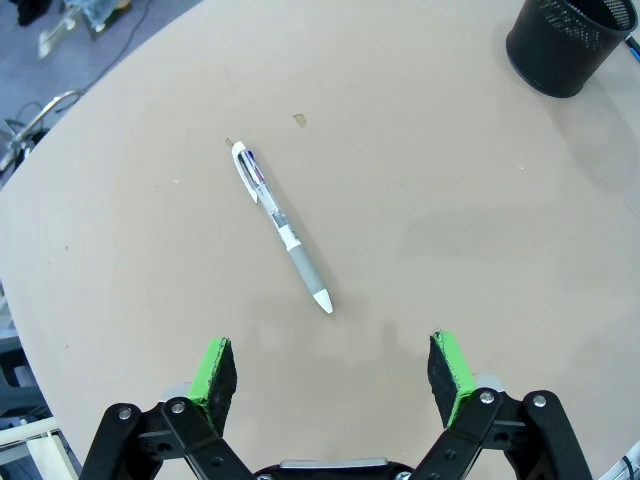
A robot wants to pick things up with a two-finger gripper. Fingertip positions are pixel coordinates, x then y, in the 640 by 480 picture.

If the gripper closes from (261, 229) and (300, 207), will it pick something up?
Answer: Yes

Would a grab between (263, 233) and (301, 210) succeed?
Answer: Yes

